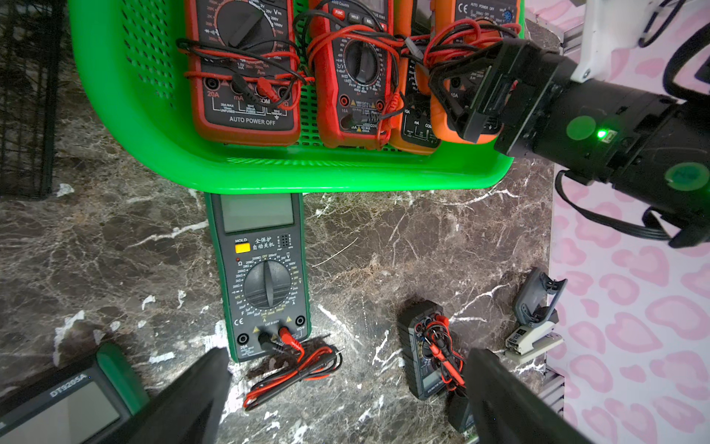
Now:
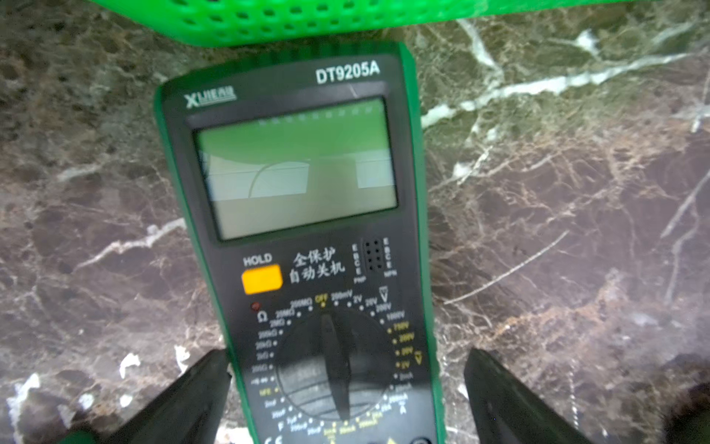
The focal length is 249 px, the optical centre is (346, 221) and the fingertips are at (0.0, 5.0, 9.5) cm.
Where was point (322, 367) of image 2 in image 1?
[263, 284]
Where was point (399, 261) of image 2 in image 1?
[294, 243]
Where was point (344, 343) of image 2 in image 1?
[272, 274]
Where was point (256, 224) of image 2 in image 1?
[240, 226]
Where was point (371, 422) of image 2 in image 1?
[281, 309]
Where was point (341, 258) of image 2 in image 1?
[273, 241]
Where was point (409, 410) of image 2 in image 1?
[296, 303]
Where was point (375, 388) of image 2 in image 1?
[283, 292]
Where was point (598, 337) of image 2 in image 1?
[370, 280]
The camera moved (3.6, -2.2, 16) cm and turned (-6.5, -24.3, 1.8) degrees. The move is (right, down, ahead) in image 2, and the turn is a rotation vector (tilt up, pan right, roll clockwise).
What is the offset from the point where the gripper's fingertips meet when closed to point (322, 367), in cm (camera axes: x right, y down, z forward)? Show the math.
Match in image 1: (263, 284)
Lens distortion: small
Corrected for the turn = (263, 284) rotated by (6.5, 24.3, -1.8) degrees = (374, 253)
Disparity in y = 253 - 367 = -114 px
Pixels from centre = 253 - 221 = 32 px
Depth = (focal length * move down - pixels from centre * move ahead) / disparity = (249 * (-2.2) - 32 * 16) / (-114) = (-547.8 - 512) / (-114) = -1059.8 / (-114) = 9.3 cm
Right of the camera ≈ -0.9 cm
Down from the camera ≈ 5.1 cm
Offset = (right, down, depth) - fingertips = (-0.9, 5.1, 9.3) - (0.0, 5.0, 9.5) = (-0.9, 0.1, -0.2) cm
Is that point where the fingertips would close? yes
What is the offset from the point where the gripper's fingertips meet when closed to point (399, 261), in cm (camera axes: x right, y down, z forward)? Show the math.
Match in image 1: (294, 243)
Lens distortion: small
Corrected for the turn = (294, 243) rotated by (6.5, 24.3, -1.8) degrees = (402, 214)
Disparity in y = 214 - 261 = -47 px
Pixels from centre = 214 - 221 = -7 px
Depth = (focal length * move down - pixels from centre * move ahead) / disparity = (249 * (-2.2) - (-7) * 16) / (-47) = (-547.8 - (-112)) / (-47) = -435.8 / (-47) = 9.3 cm
Right of the camera = (x - centre x) * depth / focal length = (399 - 346) * 9.3 / 249 = 2.0 cm
Down from the camera = (y - centre y) * depth / focal length = (261 - 221) * 9.3 / 249 = 1.5 cm
Offset = (right, down, depth) - fingertips = (2.0, 1.5, 9.3) - (0.0, 5.0, 9.5) = (2.0, -3.5, -0.2) cm
Is that point where the fingertips would close? no
